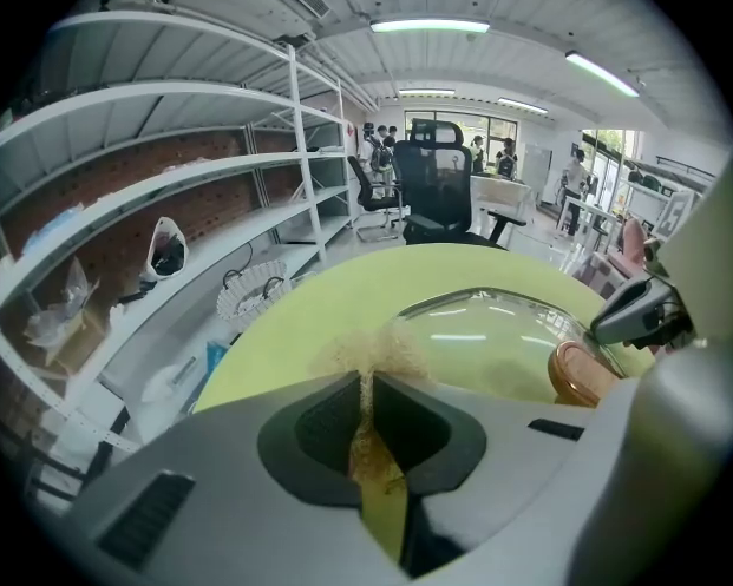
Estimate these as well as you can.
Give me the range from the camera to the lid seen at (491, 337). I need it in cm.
16.1 cm
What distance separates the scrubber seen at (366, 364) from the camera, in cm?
10.9 cm
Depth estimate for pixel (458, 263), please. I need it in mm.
267 mm
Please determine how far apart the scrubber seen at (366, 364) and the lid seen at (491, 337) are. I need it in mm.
139 mm
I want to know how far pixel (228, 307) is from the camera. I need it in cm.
82.9 cm
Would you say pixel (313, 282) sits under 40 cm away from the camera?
yes
